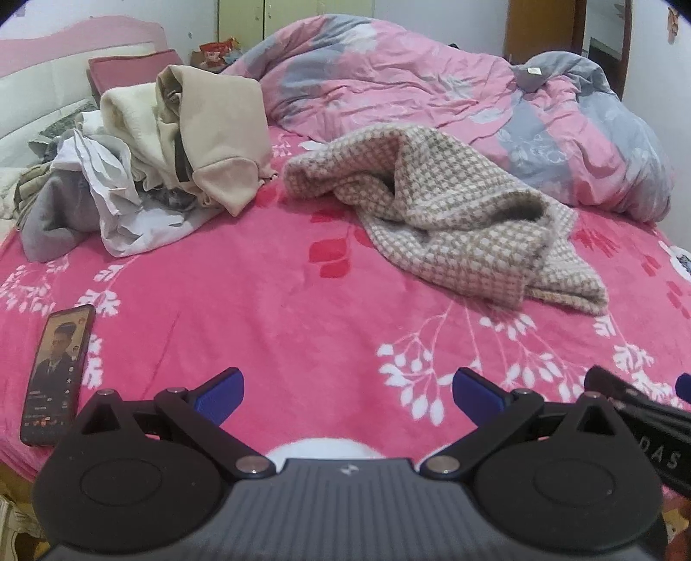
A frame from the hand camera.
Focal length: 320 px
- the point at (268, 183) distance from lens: 21.1 inches.
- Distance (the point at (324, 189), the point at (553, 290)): 13.5 inches.
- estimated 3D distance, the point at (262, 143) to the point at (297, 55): 19.8 inches.
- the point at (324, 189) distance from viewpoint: 18.3 inches.
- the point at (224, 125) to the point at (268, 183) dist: 6.1 inches.
